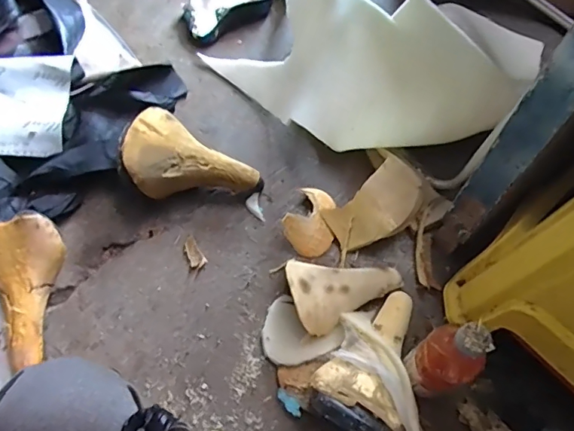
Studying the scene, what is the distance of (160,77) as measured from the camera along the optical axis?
0.913m

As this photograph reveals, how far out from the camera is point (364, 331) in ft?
2.182

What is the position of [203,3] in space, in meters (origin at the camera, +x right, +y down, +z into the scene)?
(-0.184, -0.465, 1.014)

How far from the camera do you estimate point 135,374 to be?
68.5 centimetres

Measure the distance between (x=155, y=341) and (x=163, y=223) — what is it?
201mm

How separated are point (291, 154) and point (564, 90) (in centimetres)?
48.4

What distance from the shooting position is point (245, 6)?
991mm

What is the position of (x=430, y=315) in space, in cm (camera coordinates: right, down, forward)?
(22.9, 15.9, 73.7)

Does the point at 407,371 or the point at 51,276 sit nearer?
the point at 407,371

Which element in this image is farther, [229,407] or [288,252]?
[288,252]

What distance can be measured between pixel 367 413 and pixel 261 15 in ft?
2.729

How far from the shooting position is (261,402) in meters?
0.668

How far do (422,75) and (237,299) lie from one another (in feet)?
1.517

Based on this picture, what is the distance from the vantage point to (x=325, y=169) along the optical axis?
0.857 metres

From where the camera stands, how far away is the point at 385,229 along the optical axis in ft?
2.443

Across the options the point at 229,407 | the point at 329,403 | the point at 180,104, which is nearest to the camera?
the point at 329,403

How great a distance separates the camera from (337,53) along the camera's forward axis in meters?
0.772

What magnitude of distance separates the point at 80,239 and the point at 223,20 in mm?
533

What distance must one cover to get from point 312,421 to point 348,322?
0.481 feet

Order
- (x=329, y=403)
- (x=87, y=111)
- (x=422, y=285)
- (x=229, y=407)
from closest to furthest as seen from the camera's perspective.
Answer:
1. (x=329, y=403)
2. (x=229, y=407)
3. (x=422, y=285)
4. (x=87, y=111)

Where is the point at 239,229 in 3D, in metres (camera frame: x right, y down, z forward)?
(-0.082, 0.024, 0.795)

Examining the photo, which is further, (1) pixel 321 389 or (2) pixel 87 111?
(2) pixel 87 111

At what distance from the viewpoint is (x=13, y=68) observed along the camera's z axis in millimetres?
833
